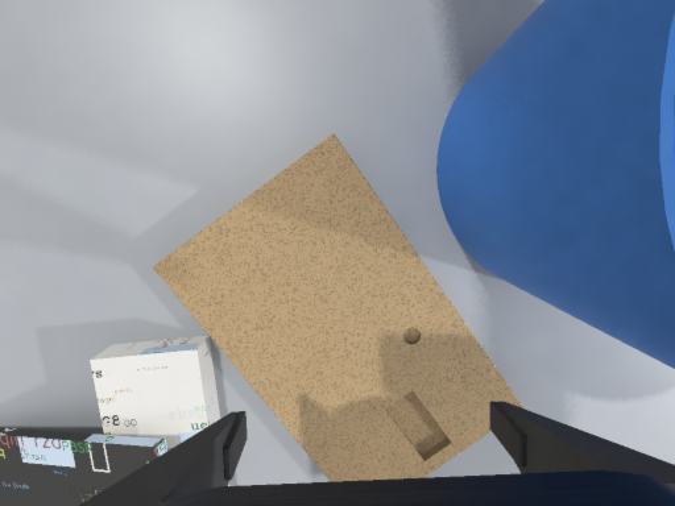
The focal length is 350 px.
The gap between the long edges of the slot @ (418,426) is 1.9 cm.
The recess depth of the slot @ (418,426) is 0.5 cm.
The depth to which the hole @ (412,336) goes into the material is 0.3 cm.
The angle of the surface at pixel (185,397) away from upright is 90 degrees.
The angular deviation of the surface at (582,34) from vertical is 3 degrees.
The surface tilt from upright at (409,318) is 90 degrees.
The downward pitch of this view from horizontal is 82 degrees.
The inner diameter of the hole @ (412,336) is 0.9 cm.
